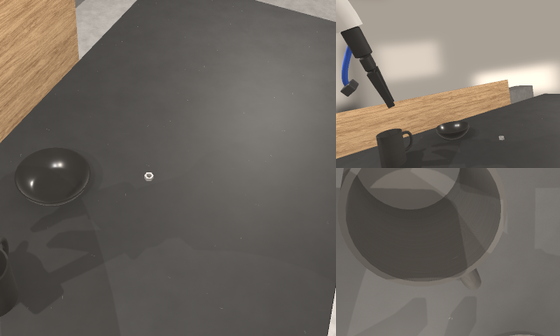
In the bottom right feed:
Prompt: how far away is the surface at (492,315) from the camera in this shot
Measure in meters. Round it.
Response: The camera is 0.33m from the surface at (492,315).

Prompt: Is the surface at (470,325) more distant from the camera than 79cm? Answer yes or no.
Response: No

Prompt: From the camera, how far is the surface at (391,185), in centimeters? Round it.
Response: Roughly 24cm from the viewpoint.

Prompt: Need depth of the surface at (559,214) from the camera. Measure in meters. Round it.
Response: Approximately 0.28m.

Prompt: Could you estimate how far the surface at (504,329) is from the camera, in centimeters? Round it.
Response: It's roughly 34cm from the lens.

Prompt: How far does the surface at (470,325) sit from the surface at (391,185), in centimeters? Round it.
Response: I get 16cm.

